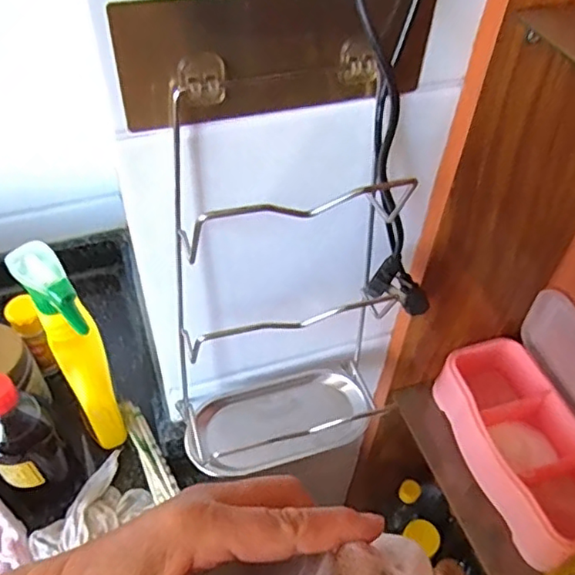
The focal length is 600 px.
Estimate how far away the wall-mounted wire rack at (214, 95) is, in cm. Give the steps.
Edge pixels: (204, 80), (217, 461)
Actual size ≈ 31.2 cm
Size in pixels = sqrt((217 - 204)^2 + (461 - 80)^2) = 381 px
Distance from the camera = focal length * actual size / size in pixels = 600 * 31.2 / 381 = 49.1 cm
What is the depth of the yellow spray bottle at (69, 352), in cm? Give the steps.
Edge pixels: (22, 244), (126, 441)
Actual size ≈ 21.8 cm
Size in pixels = sqrt((126 - 22)^2 + (441 - 244)^2) = 223 px
Distance from the camera = focal length * actual size / size in pixels = 600 * 21.8 / 223 = 58.7 cm
